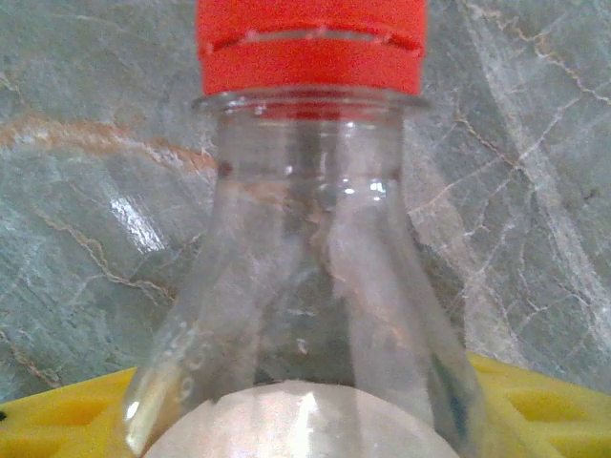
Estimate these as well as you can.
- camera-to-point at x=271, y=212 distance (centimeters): 8
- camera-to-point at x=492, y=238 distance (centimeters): 9
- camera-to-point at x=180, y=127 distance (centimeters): 8
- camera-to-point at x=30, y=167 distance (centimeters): 8
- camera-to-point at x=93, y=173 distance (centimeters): 8
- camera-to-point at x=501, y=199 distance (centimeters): 9
